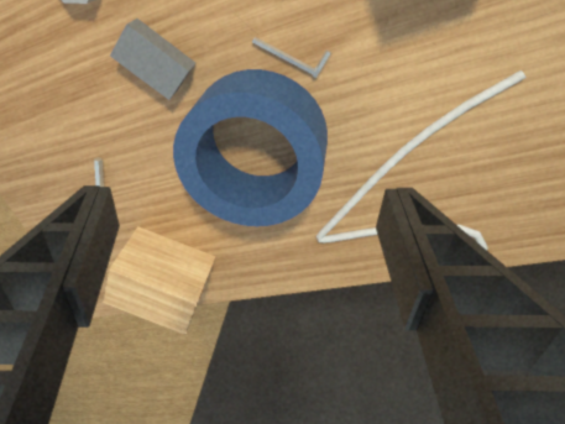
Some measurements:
**Question:** How far back from the lens is the hex key at (x=293, y=59), in centimeters? Digits only.
**Answer:** 32.7

**Question:** Give me the range from the camera to the spot at pixel (x=178, y=418). Give it in centimeters. Digits only.
**Answer:** 208.7

**Question:** Of the spot at pixel (x=176, y=80) and the spot at pixel (x=123, y=204), which sits deeper in the scene?
**Answer:** spot at pixel (x=123, y=204)

**Question:** From the hex key at (x=293, y=59), how far is the spot at pixel (x=356, y=176), in centimeters? Digits only.
**Answer:** 10.9

**Question:** Find how much deeper the spot at pixel (x=433, y=411) is than the spot at pixel (x=356, y=176) in this image. Give it in centimeters. Digits only.
**Answer:** 25.4

**Question:** How far from the camera would you say the spot at pixel (x=85, y=370) is, in centimeters? Digits only.
**Answer:** 200.0

